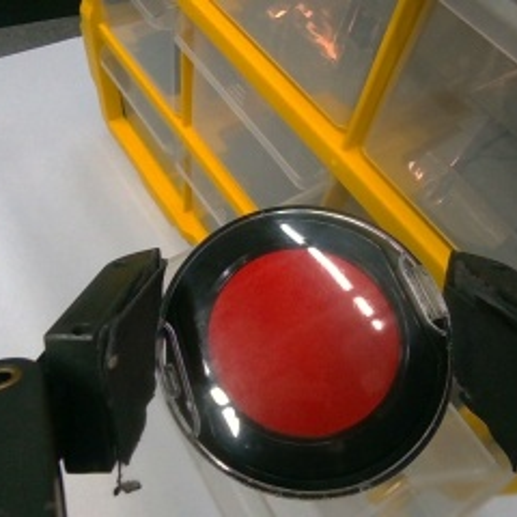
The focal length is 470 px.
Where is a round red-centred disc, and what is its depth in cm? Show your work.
Position in the image: (302, 345)
Edges: (242, 267), (368, 417)
Size in pixels = sqrt((368 - 242)**2 + (417 - 267)**2) = 196 px
True size ~ 3.3 cm
Distance from the camera = focal length * true size / size in pixels = 470 * 3.3 / 196 = 7.9 cm
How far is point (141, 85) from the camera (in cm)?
32.4
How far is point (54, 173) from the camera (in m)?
0.419
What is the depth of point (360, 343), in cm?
7.9
